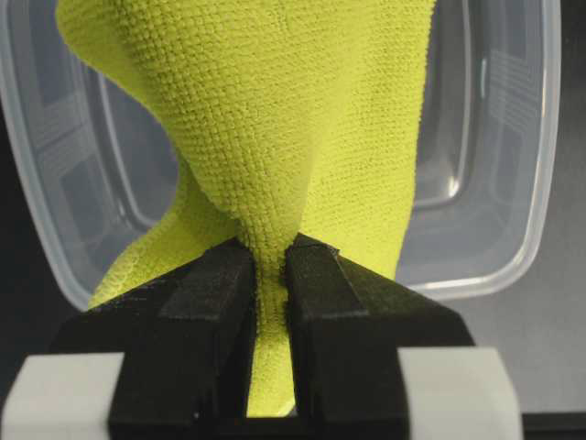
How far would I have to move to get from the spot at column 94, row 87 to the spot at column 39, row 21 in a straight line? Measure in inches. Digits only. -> 1.4
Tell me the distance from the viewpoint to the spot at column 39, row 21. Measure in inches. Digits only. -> 9.3
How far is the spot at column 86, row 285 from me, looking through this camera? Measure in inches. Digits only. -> 10.4
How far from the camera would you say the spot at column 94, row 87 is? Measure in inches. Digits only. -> 10.3
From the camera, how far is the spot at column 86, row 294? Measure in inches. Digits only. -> 10.3
